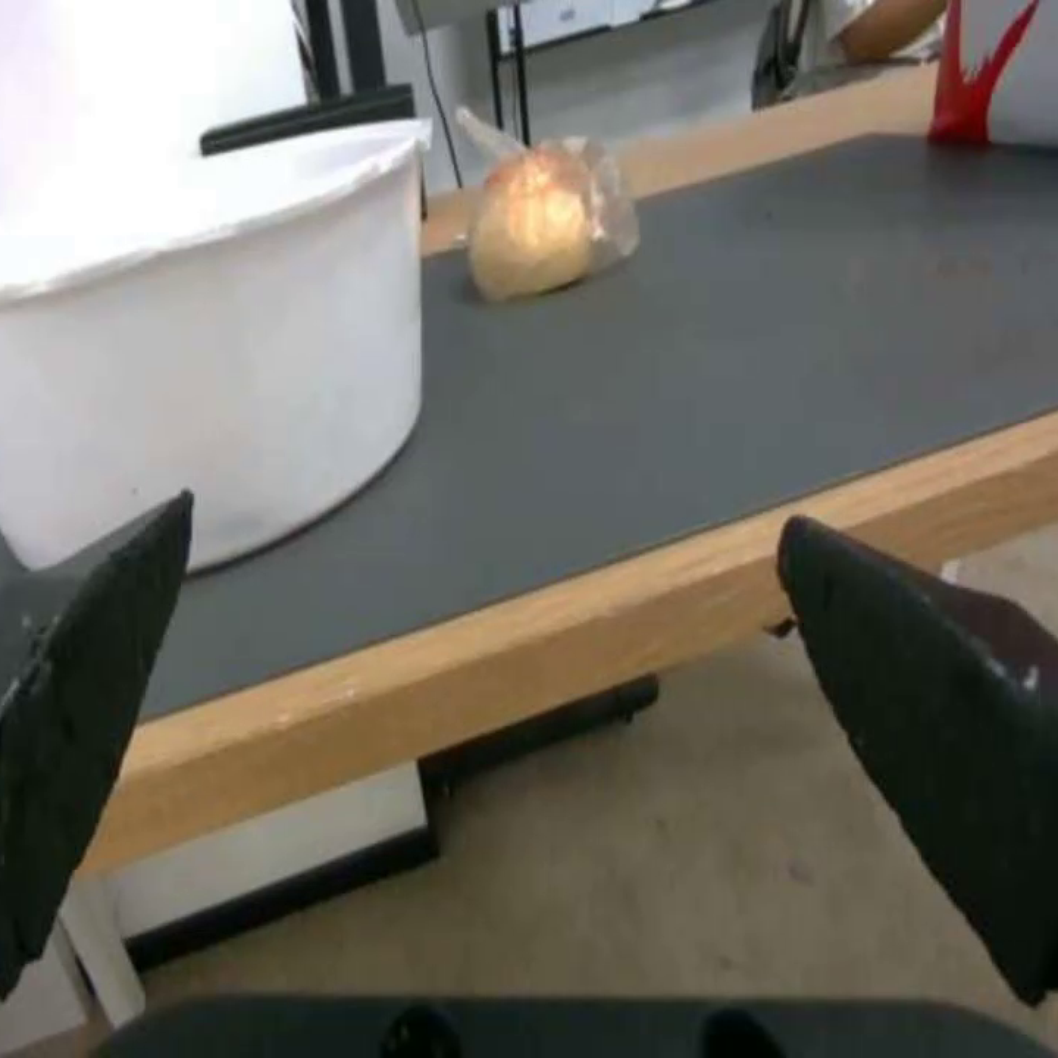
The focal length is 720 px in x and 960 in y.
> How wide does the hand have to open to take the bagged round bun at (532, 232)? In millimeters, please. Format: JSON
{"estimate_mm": 70}
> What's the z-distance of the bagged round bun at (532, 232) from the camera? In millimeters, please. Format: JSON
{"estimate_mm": 425}
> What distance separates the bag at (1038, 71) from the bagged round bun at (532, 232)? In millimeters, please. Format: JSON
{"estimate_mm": 344}
